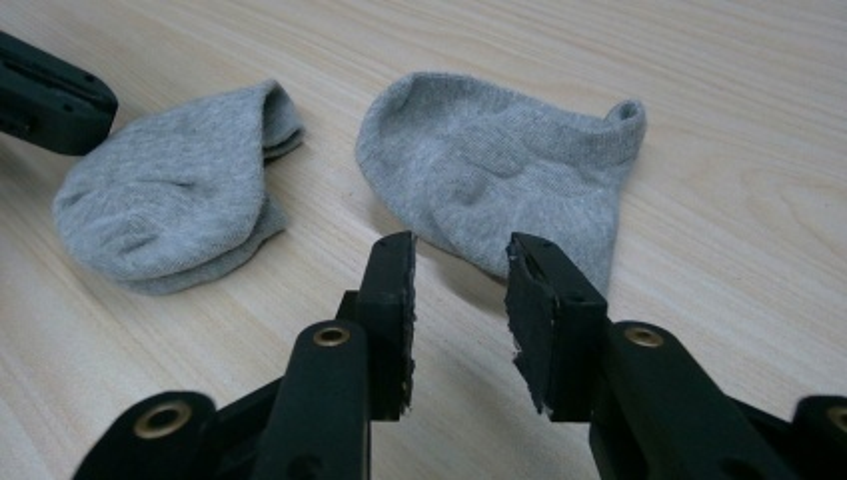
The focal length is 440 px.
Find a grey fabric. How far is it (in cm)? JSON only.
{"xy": [486, 165], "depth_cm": 15.5}
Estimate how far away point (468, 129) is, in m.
0.16
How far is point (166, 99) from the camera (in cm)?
20.1
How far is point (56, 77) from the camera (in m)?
0.16
